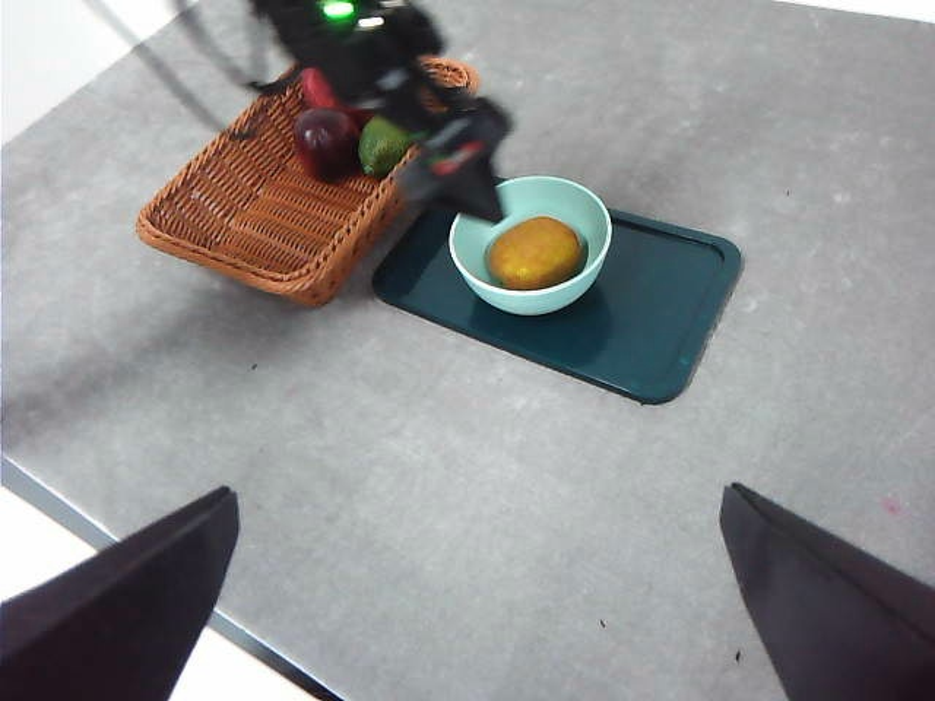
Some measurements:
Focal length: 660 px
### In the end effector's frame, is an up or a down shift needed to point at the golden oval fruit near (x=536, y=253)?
down

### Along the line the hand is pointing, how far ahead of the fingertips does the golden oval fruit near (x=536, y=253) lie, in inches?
14.8 inches

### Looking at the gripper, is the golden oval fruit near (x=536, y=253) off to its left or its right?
right

